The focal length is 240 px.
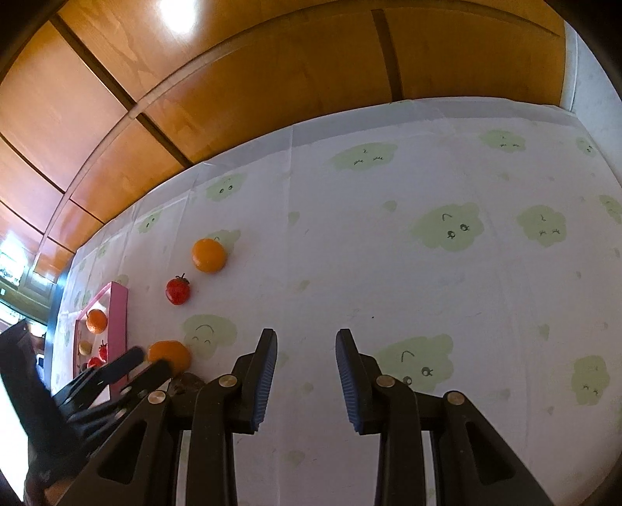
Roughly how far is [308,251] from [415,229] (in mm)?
93

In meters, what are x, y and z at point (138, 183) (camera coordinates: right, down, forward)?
(-0.360, -0.190, 0.394)

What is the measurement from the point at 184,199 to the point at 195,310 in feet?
0.623

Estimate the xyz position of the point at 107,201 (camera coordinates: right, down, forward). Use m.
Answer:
(-0.493, -0.174, 0.417)

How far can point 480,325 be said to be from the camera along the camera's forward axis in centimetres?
13.3

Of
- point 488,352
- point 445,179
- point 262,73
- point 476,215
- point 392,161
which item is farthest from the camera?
point 262,73

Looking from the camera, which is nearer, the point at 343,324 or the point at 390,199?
the point at 343,324

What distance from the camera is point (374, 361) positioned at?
0.090 m

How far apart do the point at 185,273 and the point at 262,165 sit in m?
0.163

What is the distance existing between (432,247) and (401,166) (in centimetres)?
9.6

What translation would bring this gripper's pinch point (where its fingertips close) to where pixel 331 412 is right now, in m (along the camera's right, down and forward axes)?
(0.017, 0.061, 0.017)

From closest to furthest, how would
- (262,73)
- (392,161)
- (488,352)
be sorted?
(488,352) → (392,161) → (262,73)

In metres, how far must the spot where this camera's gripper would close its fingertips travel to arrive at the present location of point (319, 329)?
0.046

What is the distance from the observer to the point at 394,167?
0.211 metres

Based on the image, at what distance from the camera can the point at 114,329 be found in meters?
0.230

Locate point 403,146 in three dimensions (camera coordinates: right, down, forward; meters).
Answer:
(0.105, -0.137, 0.218)

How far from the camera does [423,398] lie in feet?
0.233

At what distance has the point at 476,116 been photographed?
20.2cm

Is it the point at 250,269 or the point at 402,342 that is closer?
the point at 402,342

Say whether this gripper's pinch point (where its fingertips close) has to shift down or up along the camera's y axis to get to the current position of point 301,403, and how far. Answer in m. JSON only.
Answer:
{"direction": "down", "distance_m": 0.059}

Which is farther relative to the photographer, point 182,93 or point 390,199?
point 182,93

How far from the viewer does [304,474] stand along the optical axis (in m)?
0.129

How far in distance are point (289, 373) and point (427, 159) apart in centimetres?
23.7

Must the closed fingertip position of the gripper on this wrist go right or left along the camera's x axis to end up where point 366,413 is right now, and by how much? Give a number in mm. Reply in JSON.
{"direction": "right", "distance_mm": 18}

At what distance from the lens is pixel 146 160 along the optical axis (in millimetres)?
347

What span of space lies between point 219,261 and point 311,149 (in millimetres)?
169

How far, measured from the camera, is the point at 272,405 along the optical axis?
16.1 cm
